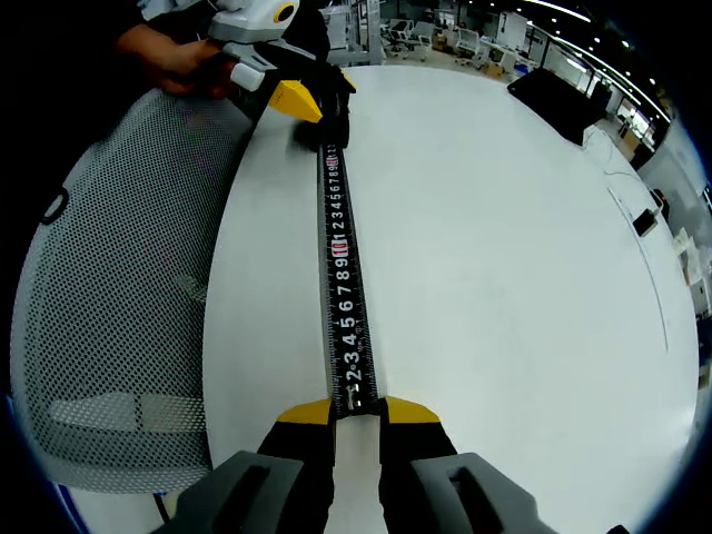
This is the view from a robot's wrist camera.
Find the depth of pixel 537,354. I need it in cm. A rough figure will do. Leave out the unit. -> 13
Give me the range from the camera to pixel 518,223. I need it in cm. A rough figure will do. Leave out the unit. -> 17
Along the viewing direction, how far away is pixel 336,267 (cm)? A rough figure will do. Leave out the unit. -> 14
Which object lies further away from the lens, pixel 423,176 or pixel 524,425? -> pixel 423,176
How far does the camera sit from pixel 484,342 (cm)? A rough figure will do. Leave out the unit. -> 14
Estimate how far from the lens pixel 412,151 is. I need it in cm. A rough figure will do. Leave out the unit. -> 21
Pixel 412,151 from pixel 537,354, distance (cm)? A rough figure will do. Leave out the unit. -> 22
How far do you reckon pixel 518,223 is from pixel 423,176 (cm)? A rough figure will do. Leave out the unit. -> 10
